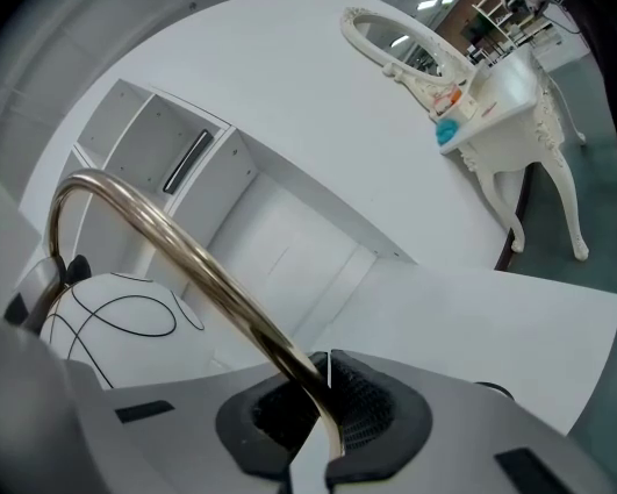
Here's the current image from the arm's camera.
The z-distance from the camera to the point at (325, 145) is 23.0 inches.
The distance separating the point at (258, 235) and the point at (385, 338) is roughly 19.1 inches.
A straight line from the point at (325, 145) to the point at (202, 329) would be 31.2 inches long.
